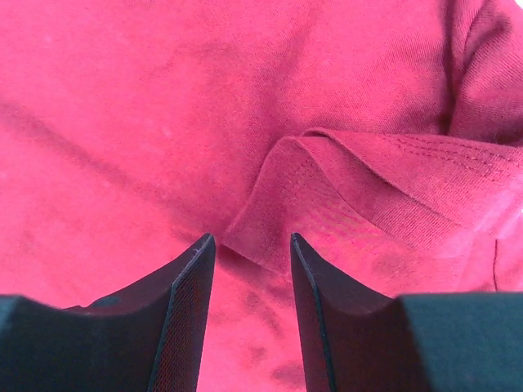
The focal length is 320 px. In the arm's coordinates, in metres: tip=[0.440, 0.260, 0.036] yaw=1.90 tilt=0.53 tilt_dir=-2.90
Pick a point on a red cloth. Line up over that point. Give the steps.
Red cloth: pixel (356, 126)
Going straight down, the gripper lands at: (250, 229)
Gap right in the picture ≈ 0.050 m
Gap up in the picture ≈ 0.051 m
Picture right, in the arm's axes = (cos(yaw), sin(yaw)) = (cos(1.90), sin(1.90)) = (-0.323, 0.946)
Picture up, in the arm's axes = (-sin(yaw), cos(yaw)) = (-0.946, -0.323)
Move = gap right × picture right + gap up × picture up = 0.050 × (-0.323, 0.946) + 0.051 × (-0.946, -0.323) = (-0.064, 0.031) m
Target = tip + move = (0.440, 0.260) + (-0.064, 0.031) = (0.376, 0.291) m
Distance to move = √((-0.064)² + 0.031²) = 0.071 m
Lined up before the move (within 0.02 m)? 0.071 ≥ 0.02, so no
